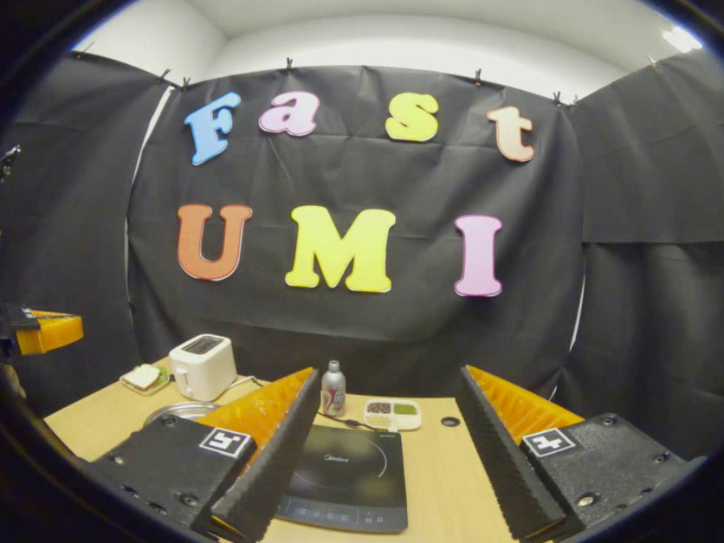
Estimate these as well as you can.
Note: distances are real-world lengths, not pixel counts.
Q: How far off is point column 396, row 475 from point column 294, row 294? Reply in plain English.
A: About 71.8 cm, straight-line.
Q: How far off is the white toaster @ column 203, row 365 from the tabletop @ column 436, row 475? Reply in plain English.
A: About 64.6 cm, straight-line.
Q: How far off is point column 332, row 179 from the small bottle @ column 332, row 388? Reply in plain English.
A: About 76.5 cm, straight-line.
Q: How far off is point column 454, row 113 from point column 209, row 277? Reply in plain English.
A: About 118.8 cm, straight-line.
